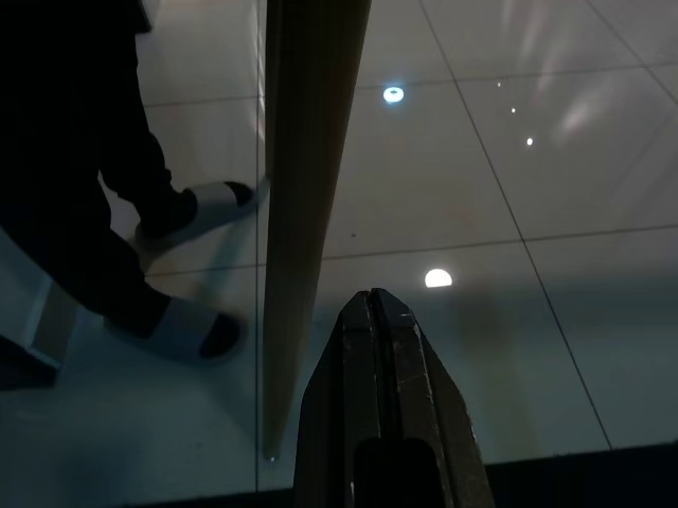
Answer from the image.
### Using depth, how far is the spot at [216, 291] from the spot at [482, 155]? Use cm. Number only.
66.0

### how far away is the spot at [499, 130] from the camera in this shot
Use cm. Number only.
101.3

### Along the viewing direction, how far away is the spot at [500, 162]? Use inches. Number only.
37.8

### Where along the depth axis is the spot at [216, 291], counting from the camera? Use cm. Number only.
80.0

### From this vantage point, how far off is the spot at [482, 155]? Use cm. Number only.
97.1

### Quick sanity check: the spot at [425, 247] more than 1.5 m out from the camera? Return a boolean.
false

